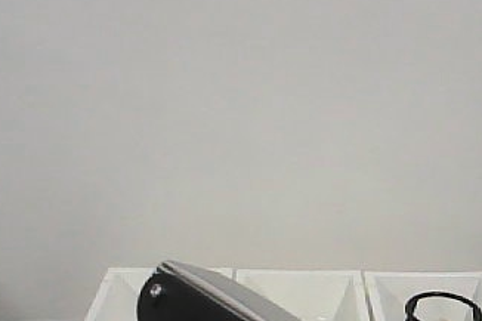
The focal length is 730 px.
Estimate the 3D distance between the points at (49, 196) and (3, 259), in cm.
11.8
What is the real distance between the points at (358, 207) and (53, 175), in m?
0.386
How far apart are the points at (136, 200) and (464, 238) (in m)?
0.424
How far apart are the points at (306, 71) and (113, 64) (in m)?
0.229
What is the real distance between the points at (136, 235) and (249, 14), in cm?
31.5
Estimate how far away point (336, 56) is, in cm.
85.1
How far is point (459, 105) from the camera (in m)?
0.874
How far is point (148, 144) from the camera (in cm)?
89.5
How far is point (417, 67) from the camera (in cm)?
85.6
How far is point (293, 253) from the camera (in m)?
0.960
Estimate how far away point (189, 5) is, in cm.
83.2
